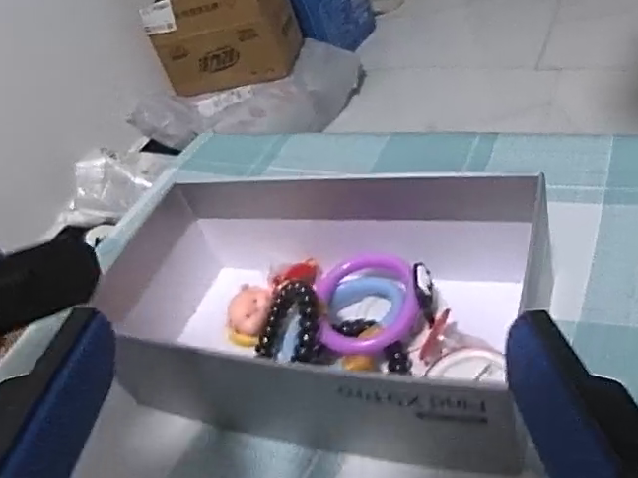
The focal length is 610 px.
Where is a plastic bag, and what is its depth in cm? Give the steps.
Position in the image: (299, 104)
Opposite edges: (155, 139), (361, 69)
Size in the image = sqrt((361 - 155)^2 + (139 - 69)^2) = 218 px
Real size ≈ 46.3 cm
Depth = focal length * real size / size in the image = 610 * 46.3 / 218 = 129.6 cm
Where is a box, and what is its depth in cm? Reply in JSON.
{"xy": [223, 29], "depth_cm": 116.6}
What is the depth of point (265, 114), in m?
1.14
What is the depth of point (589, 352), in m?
0.22
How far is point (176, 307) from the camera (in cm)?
30.1
